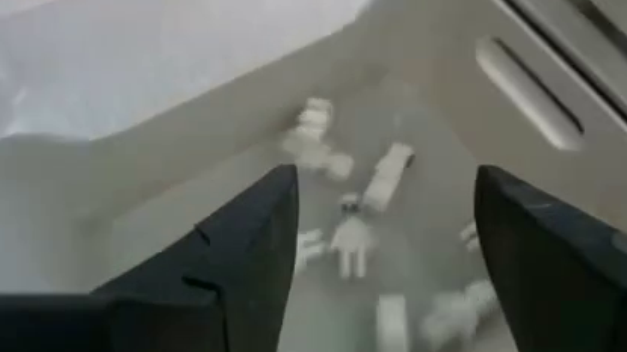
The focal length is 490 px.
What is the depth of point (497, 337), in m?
0.19
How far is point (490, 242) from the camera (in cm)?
9.7
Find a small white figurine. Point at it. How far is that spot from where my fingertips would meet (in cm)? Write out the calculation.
Where the fingertips would meet: pixel (398, 195), depth ≈ 10.9 cm
Small white figurine: pixel (352, 240), depth ≈ 21.6 cm
Forward = object depth - fingertip depth = 21.6 - 10.9 = 10.7 cm
Right of the fingertips ≈ -1.0 cm
Down from the fingertips ≈ 3.8 cm
Total distance = √(forward² + right² + down²) = √(10.7² + (-1.0)² + 3.8²) = 11.4 cm
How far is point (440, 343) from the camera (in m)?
0.19
